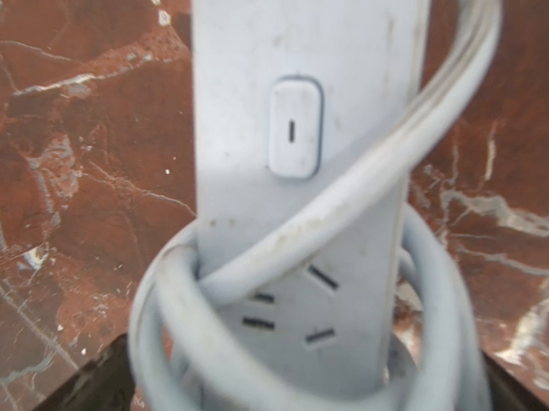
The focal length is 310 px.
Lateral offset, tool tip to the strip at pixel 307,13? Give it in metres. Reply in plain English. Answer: Seen from the wrist camera, the strip at pixel 307,13 is offset from the fingertips by 0.003 m right.
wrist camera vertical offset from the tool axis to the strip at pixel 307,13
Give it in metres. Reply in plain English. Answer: In the end effector frame, the vertical misalignment between the approach axis and the strip at pixel 307,13 is 0.086 m up.
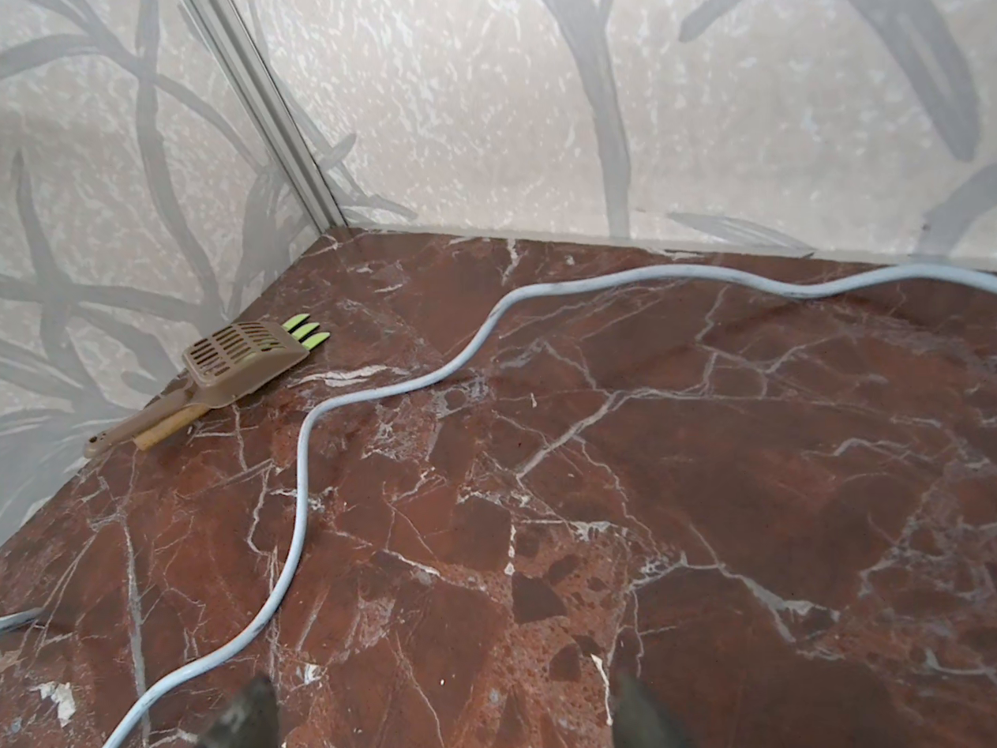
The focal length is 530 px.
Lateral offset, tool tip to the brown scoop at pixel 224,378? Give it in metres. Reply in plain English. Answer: Seen from the wrist camera, the brown scoop at pixel 224,378 is offset from the fingertips by 0.188 m left.
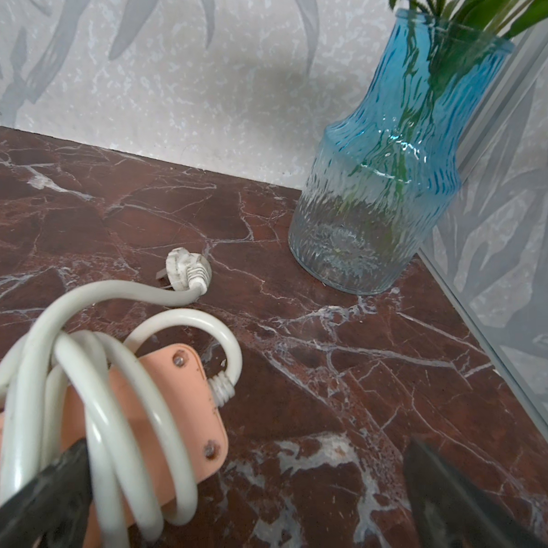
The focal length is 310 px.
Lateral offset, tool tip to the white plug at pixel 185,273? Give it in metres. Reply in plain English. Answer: Seen from the wrist camera, the white plug at pixel 185,273 is offset from the fingertips by 0.045 m left.
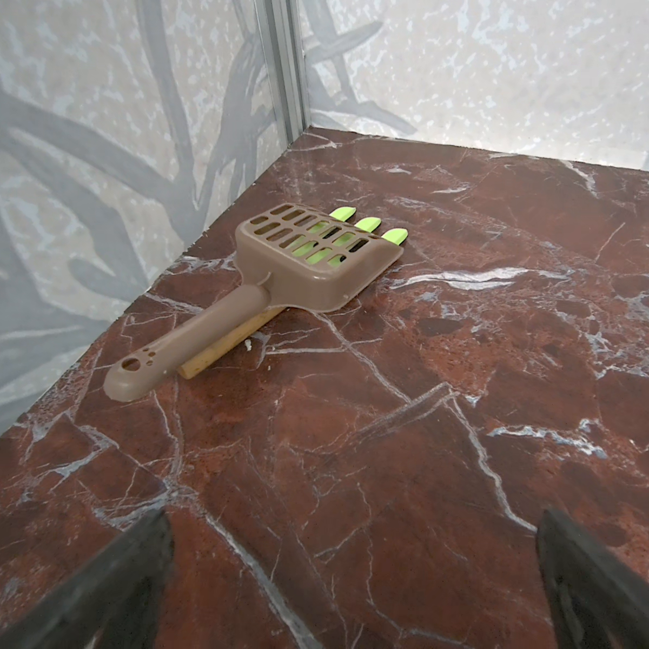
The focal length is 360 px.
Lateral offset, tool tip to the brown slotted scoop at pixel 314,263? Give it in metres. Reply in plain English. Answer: Seen from the wrist camera, the brown slotted scoop at pixel 314,263 is offset from the fingertips by 0.023 m left.
